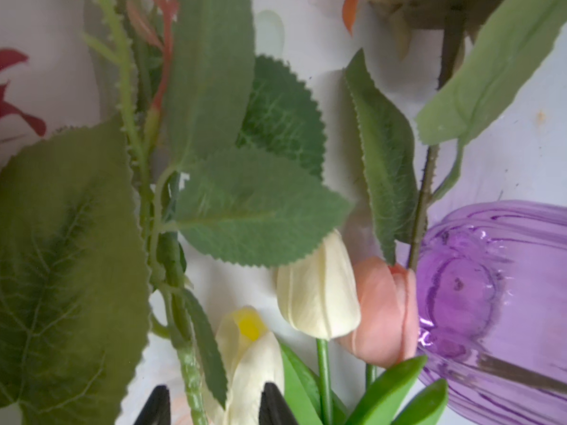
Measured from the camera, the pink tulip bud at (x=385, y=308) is 142 mm away.
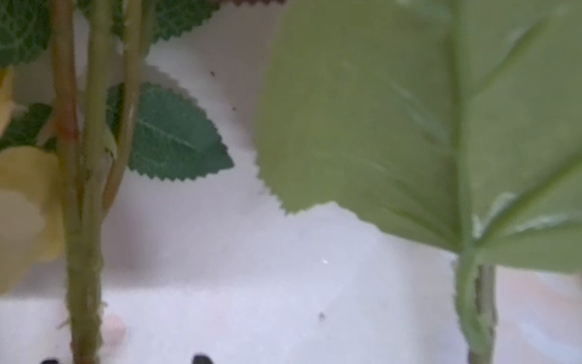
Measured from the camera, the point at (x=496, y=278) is 139 mm away.
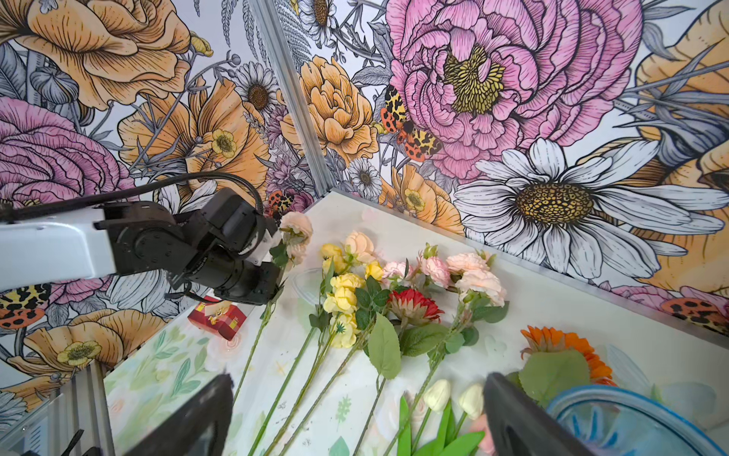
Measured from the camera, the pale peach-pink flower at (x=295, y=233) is 512 mm away.
